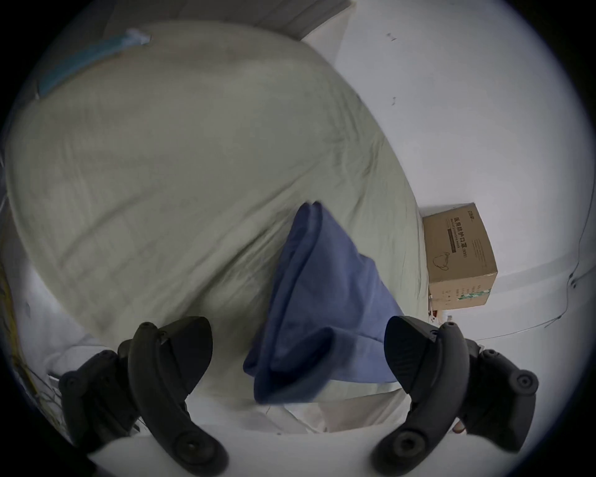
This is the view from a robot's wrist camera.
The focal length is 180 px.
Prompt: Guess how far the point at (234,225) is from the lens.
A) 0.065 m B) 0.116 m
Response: B

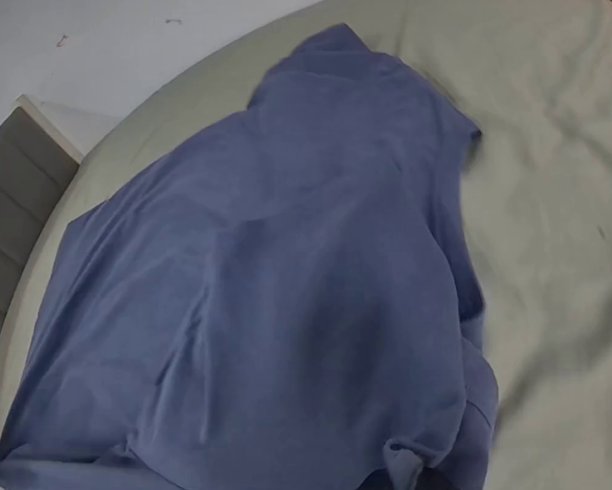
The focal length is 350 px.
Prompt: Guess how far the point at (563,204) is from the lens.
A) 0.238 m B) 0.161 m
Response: B

